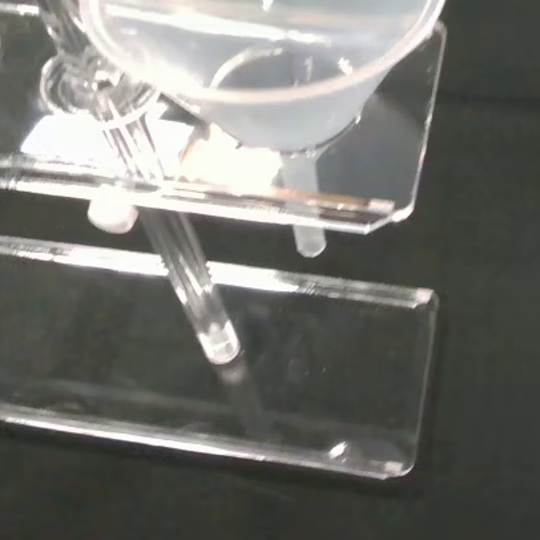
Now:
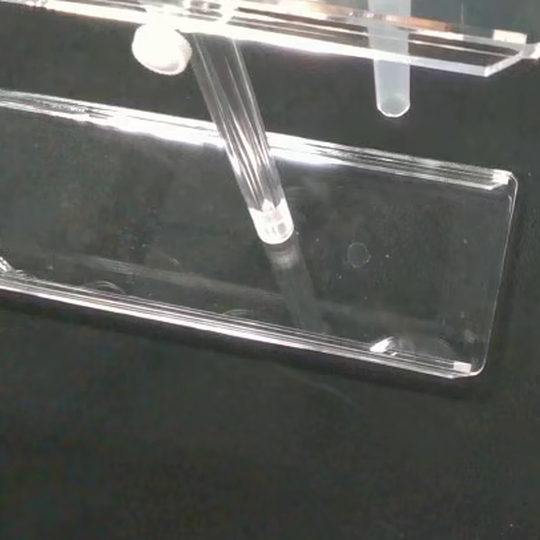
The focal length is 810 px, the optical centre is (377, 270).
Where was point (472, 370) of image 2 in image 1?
[402, 470]
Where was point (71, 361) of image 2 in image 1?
[35, 480]
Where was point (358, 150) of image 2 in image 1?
[296, 276]
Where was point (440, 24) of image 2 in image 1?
[330, 196]
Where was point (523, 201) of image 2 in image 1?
[444, 315]
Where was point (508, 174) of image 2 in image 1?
[430, 292]
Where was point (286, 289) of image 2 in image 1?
[235, 402]
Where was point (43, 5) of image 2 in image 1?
[13, 187]
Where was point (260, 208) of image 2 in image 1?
[206, 332]
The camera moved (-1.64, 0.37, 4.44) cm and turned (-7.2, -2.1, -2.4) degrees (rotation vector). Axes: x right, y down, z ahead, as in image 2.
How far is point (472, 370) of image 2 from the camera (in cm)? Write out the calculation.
Same point in image 1: (402, 470)
Lens distortion: small
With the camera's turn undone = (402, 470) rotated by (7.2, 2.1, 2.4) degrees = (425, 366)
Shift in x = 425 − 472 = -47 px
Pixels from centre = 425 − 377 = 48 px
Depth = (focal length × move right − pixels from centre × move ahead) / shift = (810 × (-1.64) − 48 × 4.44) / (-47) = (-1328.4 − 213.12) / (-47) = -1541.52 / (-47) = 32.8 cm
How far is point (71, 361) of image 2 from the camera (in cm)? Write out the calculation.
Same point in image 1: (35, 480)
Lens distortion: small
With the camera's turn undone = (35, 480) rotated by (7.2, 2.1, 2.4) degrees = (71, 359)
Shift in y = 359 − 361 = -2 px, too small to triangulate
Depth by eye ≈ 33.6 cm
